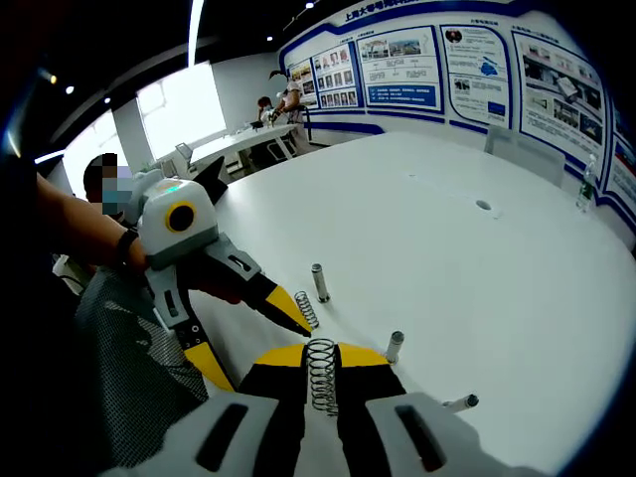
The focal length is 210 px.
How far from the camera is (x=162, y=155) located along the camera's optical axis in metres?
2.943

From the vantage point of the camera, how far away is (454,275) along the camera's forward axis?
25.1 centimetres

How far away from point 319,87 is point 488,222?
3.691 meters

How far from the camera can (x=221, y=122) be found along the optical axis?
331.9 centimetres

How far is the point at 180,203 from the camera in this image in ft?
0.432

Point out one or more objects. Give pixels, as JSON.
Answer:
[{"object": "spring", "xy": [322, 382]}]

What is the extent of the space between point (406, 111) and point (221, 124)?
3.431 meters

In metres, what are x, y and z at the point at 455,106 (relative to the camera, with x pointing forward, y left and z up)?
(1.401, -1.310, 1.365)

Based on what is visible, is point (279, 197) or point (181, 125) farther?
point (181, 125)

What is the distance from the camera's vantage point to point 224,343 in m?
0.229

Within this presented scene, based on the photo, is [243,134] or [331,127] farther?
[331,127]

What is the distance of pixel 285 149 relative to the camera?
6.569ft

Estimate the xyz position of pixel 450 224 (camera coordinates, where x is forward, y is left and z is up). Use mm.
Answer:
(336, -239, 41)

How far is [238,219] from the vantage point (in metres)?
0.475

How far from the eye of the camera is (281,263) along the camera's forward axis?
0.330 meters

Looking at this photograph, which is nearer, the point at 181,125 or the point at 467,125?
the point at 467,125

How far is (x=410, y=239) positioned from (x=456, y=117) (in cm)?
207.9

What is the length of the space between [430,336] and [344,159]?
25.01 inches
